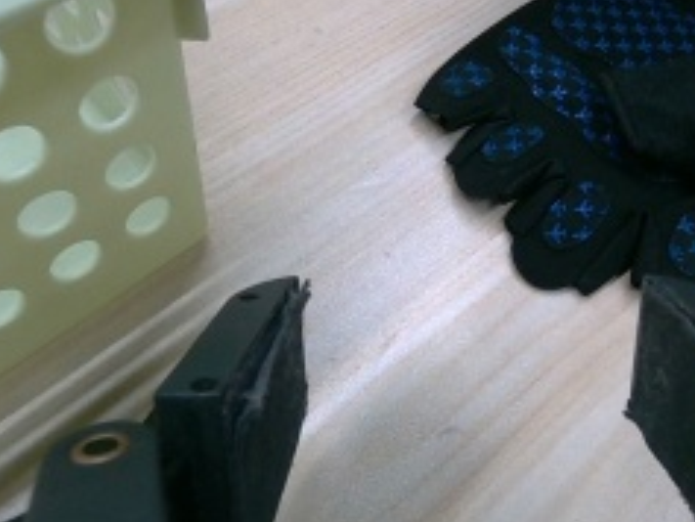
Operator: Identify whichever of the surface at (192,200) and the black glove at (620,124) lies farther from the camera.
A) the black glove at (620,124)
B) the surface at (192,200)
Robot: A) the black glove at (620,124)
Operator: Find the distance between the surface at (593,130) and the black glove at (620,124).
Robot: 8 mm
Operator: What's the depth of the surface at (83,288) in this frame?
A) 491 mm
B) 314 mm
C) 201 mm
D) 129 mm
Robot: D) 129 mm
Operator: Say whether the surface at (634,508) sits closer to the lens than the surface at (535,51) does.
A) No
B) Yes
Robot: B) Yes
